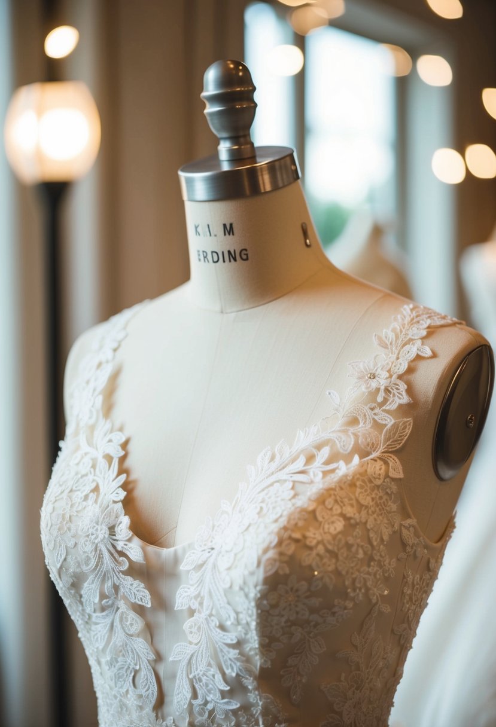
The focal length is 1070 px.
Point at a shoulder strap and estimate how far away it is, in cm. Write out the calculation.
Location: (97, 370)
Endpoints: (67, 434), (146, 299)
Size in pixels = √((146 − 67)² + (434 − 299)²) = 156 px
True size ≈ 15.4 cm
Distance = focal length × true size ÷ size in pixels = 1070 × 15.4 ÷ 156 = 105.6 cm
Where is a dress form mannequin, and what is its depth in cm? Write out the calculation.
Location: (253, 363)
Endpoints: (123, 461), (374, 287)
Size in pixels = √((374 − 123)² + (461 − 287)²) = 305 px
True size ≈ 27.3 cm
Distance = focal length × true size ÷ size in pixels = 1070 × 27.3 ÷ 305 = 95.8 cm
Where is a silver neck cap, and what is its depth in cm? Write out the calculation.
Location: (234, 143)
Endpoints: (225, 60), (240, 195)
Size in pixels = √((240 − 225)² + (195 − 60)²) = 136 px
True size ≈ 11.8 cm
Distance = focal length × true size ÷ size in pixels = 1070 × 11.8 ÷ 136 = 92.8 cm
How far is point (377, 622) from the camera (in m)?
0.864
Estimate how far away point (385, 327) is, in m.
0.924
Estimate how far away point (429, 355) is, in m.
0.886
